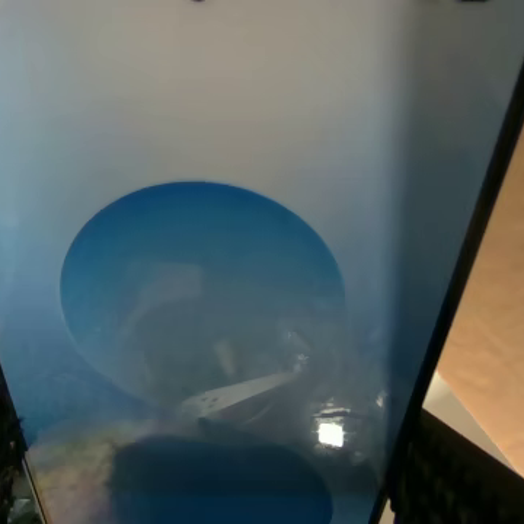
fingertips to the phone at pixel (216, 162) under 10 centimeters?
yes
